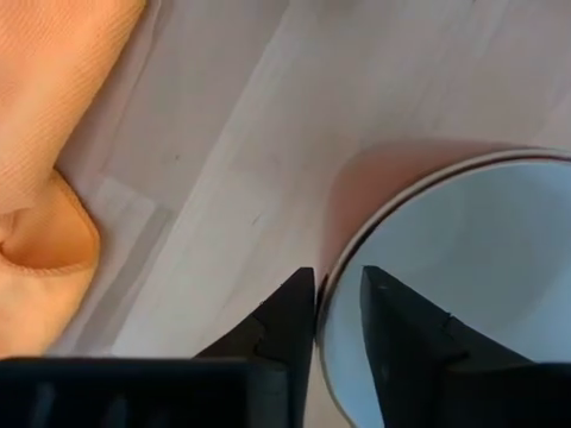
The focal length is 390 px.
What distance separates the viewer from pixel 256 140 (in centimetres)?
20.0

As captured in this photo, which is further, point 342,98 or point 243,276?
point 243,276

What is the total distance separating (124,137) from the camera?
0.667 feet

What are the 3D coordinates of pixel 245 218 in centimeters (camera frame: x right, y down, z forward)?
(-2.2, 0.2, 21.2)

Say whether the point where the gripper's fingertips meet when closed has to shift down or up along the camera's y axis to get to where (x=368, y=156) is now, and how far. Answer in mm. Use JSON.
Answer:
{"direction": "up", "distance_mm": 50}

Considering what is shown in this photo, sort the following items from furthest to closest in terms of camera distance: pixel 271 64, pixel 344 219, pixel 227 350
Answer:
pixel 344 219 → pixel 271 64 → pixel 227 350

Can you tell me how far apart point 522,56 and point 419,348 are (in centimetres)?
17.9

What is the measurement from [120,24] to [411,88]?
139 millimetres

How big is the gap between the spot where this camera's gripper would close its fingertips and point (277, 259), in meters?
0.112

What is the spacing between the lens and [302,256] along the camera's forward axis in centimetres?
21.7

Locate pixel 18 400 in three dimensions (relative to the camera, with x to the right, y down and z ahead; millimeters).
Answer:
(-24, 17, 36)

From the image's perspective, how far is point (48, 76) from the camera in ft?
0.592

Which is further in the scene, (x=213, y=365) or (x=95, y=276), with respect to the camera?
(x=95, y=276)

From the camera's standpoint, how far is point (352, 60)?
186 mm

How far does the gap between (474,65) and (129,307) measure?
230 mm

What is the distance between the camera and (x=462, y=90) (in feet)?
0.611

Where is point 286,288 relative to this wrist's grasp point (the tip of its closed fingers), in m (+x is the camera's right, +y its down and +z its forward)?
(-0.015, -0.003, -0.021)

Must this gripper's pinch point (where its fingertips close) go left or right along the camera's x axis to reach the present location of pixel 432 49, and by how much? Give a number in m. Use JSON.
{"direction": "right", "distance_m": 0.055}

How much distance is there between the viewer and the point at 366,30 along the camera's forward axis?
7.15 inches

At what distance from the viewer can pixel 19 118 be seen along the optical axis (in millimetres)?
182

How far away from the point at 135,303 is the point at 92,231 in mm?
50

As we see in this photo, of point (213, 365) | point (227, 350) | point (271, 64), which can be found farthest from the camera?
point (271, 64)

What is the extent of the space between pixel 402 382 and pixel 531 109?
0.577ft

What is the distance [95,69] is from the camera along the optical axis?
0.180 m

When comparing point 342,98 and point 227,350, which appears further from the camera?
point 342,98

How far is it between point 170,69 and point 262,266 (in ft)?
0.372

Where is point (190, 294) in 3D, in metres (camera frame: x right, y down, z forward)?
(-0.055, 0.047, 0.228)
